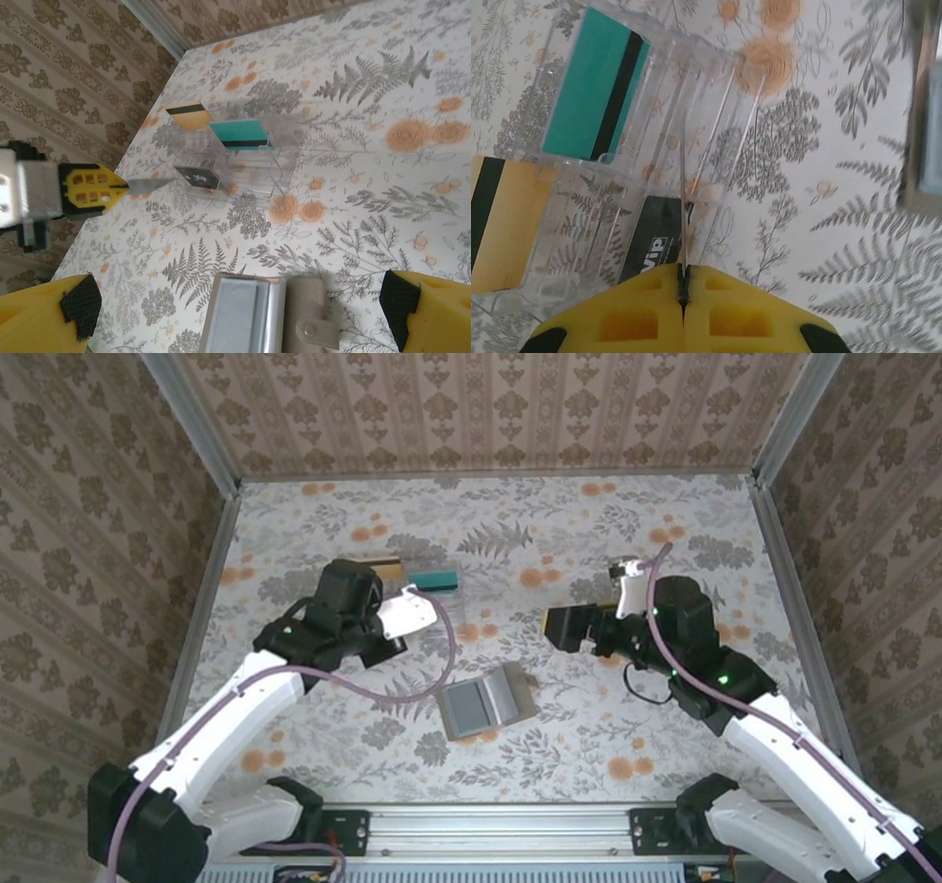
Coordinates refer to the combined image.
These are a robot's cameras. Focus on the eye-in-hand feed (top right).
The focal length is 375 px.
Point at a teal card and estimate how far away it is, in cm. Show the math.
Location: (596, 80)
Edge pixels: (576, 158), (619, 24)
Span in pixels = sqrt((619 - 576)^2 + (158 - 24)^2) = 141 px
Real span: about 8.6 cm
Depth = focal length * real span / span in pixels = 375 * 8.6 / 141 = 22.9 cm
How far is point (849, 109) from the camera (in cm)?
23.1
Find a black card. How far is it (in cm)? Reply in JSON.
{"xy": [653, 249], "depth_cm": 24.6}
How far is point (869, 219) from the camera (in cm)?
21.9
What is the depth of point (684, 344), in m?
0.06
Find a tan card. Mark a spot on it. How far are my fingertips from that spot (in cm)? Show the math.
Where the fingertips would meet: pixel (682, 285), depth: about 9.4 cm
Tan card: pixel (496, 224), depth: about 22.4 cm
Forward = object depth - fingertip depth = 22.4 - 9.4 = 13.0 cm
Right of the fingertips: about -11.0 cm
Down from the fingertips: about 1.1 cm
Straight-line distance = sqrt(forward^2 + right^2 + down^2) = sqrt(13.0^2 + (-11.0)^2 + 1.1^2) = 17.1 cm
